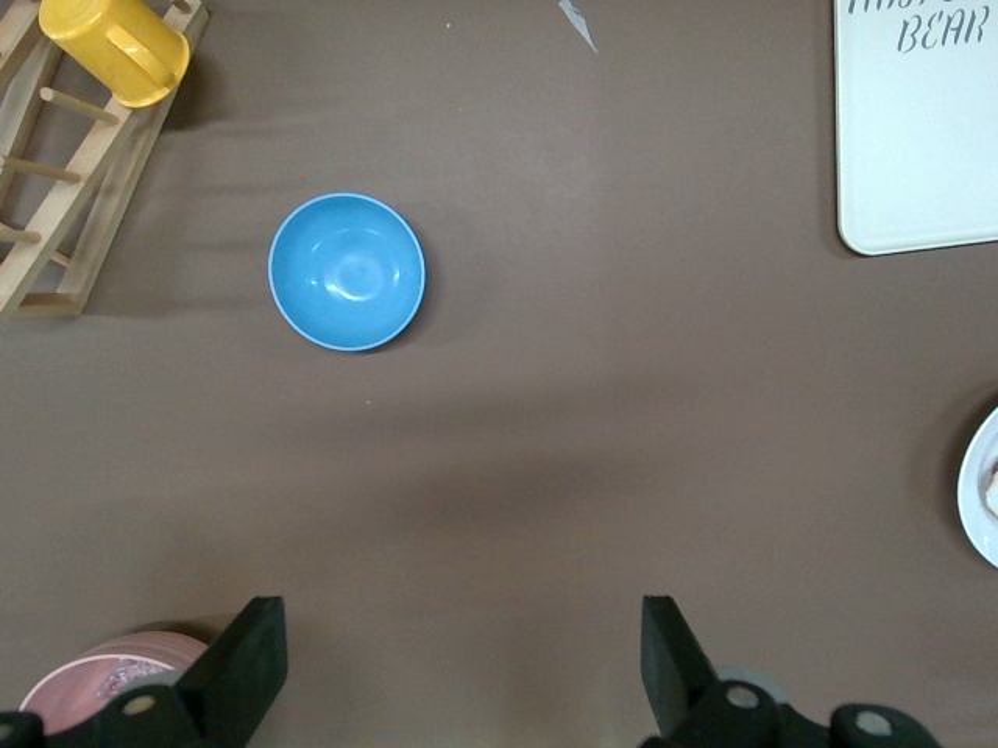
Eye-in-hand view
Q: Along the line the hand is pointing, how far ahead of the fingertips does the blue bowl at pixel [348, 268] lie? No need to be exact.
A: roughly 41 centimeters
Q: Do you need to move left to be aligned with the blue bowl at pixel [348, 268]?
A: yes
